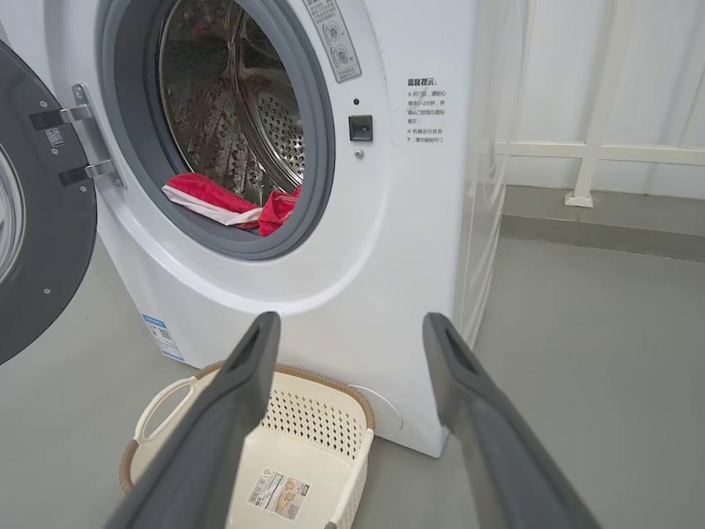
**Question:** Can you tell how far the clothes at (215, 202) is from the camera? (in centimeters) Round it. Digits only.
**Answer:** 51

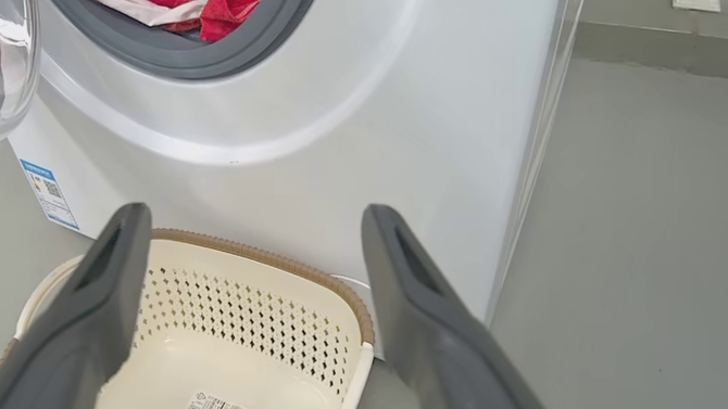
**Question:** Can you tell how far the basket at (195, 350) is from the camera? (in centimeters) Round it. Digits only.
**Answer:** 56

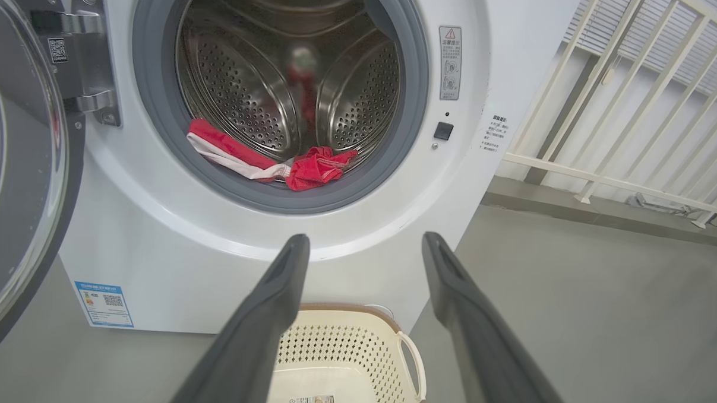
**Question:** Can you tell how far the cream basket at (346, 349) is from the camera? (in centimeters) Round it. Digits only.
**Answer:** 53

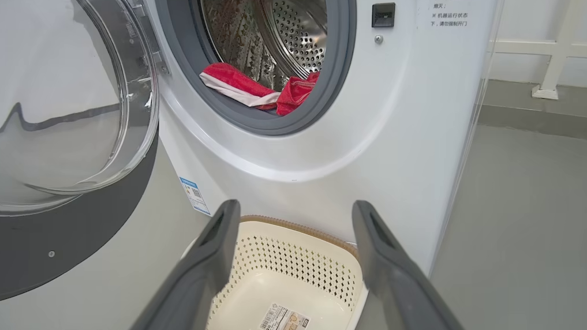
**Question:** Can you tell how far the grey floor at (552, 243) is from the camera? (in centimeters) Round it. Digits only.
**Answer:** 54

